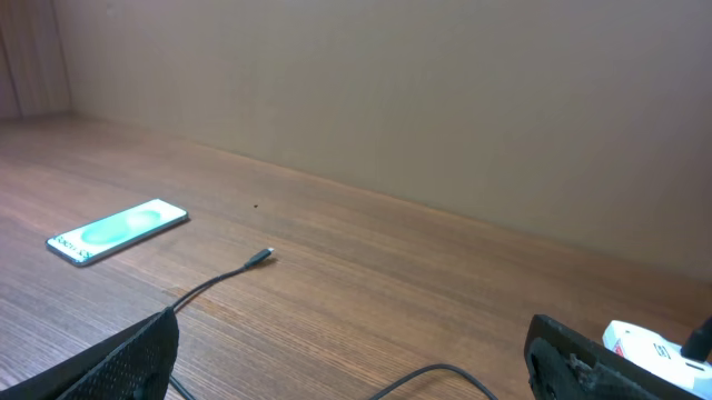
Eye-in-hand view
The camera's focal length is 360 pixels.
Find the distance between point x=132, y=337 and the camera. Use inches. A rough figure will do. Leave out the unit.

3

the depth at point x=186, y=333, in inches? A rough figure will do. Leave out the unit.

13

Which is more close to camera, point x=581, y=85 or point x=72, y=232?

point x=72, y=232

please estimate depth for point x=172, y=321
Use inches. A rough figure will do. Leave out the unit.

4

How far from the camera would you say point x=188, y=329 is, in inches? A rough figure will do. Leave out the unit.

13

